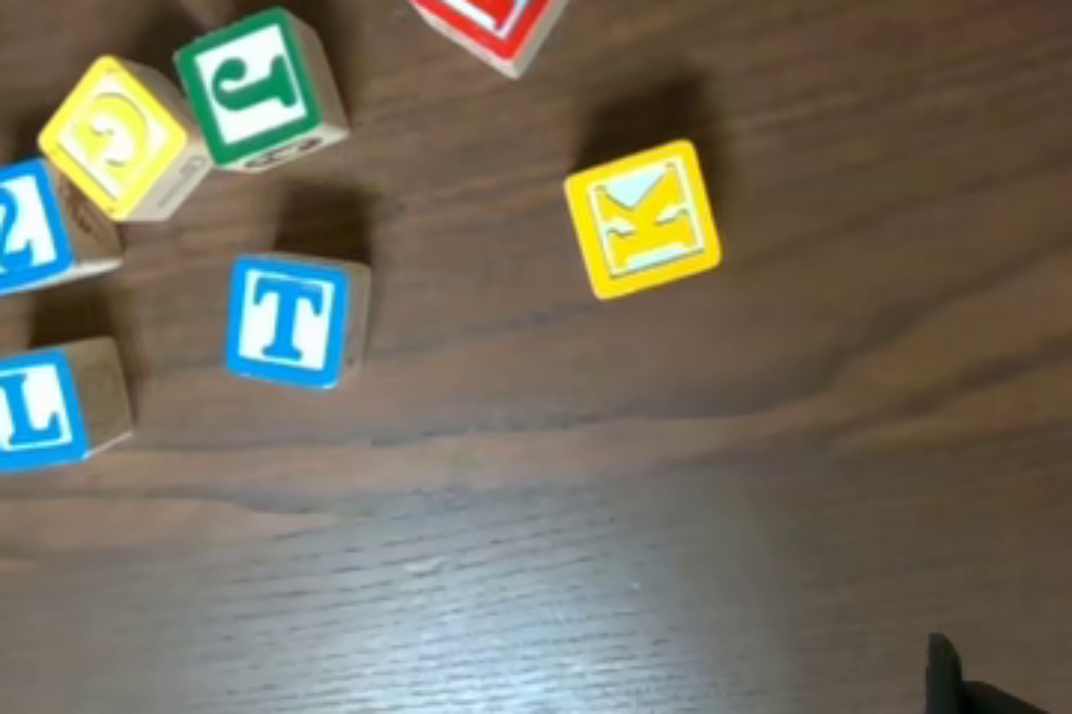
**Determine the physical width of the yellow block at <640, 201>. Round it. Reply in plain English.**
3 centimeters, roughly.

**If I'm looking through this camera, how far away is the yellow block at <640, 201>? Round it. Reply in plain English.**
Somewhere near 23 centimeters.

